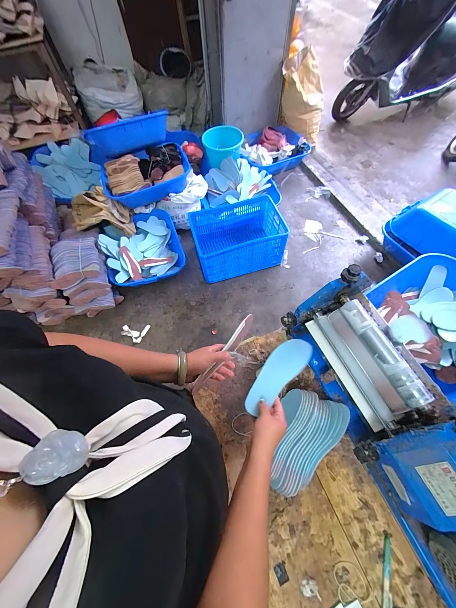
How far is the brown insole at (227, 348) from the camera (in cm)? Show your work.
Endpoints: (252, 317), (192, 393)
Physical span: about 22.4 cm
Span in the image = sqrt((252 - 192)^2 + (393 - 317)^2) = 97 px
Focal length: about 240 px
Depth = focal length * physical span / span in the image = 240 * 22.4 / 97 = 55.4 cm
